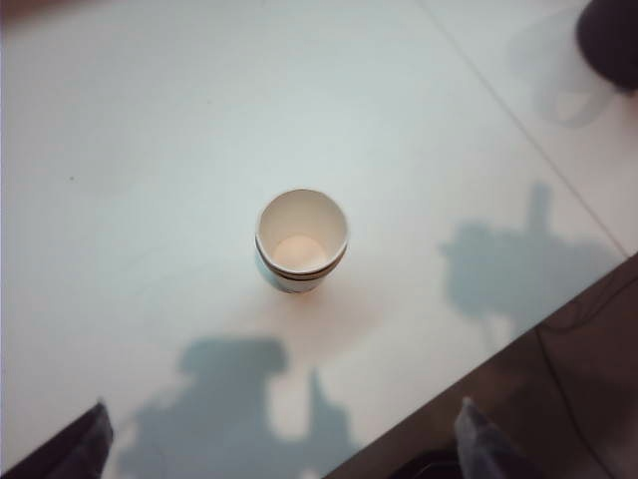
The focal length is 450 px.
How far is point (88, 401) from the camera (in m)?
0.404
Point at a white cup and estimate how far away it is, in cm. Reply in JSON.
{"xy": [302, 227], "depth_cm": 42.1}
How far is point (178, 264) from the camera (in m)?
0.453
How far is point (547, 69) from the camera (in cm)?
58.0
